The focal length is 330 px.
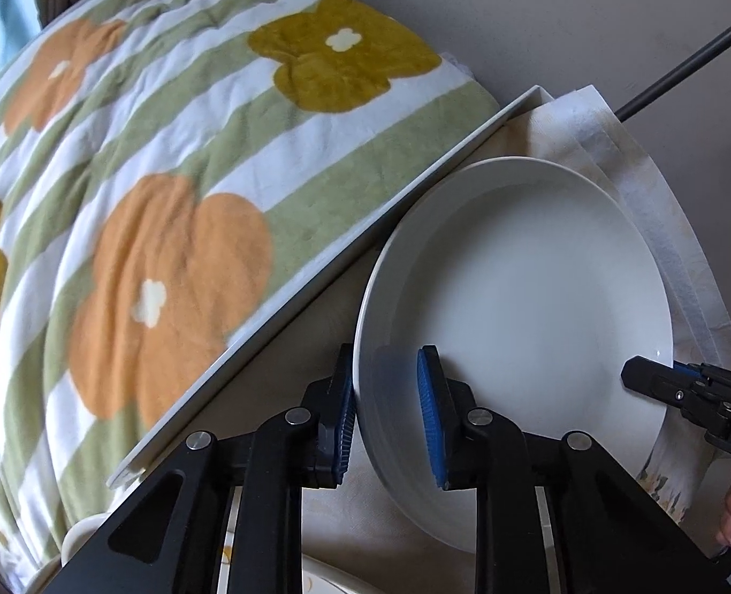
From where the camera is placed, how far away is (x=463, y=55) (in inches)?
18.94

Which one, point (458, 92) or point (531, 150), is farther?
point (458, 92)

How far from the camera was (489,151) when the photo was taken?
0.136m

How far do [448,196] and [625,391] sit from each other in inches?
5.62

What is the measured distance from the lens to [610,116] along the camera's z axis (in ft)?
0.337

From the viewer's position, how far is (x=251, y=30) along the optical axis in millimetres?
347

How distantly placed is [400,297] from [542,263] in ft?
0.241

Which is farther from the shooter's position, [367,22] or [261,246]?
[367,22]

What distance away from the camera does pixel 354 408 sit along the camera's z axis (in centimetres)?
9.8

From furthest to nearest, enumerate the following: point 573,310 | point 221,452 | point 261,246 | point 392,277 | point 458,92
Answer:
point 458,92, point 261,246, point 573,310, point 392,277, point 221,452

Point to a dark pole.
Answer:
[715, 46]

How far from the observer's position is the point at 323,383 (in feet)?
0.324

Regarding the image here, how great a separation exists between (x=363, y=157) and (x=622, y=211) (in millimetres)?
280

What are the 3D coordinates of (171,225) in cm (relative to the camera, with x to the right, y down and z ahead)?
(-20.5, -7.0, 29.7)

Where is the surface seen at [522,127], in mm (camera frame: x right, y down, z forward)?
(76, -82, 132)

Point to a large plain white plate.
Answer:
[523,308]

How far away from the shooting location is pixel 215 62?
329 millimetres

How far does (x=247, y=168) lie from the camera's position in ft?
1.049

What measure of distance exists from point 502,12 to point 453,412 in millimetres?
598

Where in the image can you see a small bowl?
[79, 538]

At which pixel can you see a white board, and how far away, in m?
(336, 265), 0.113 m
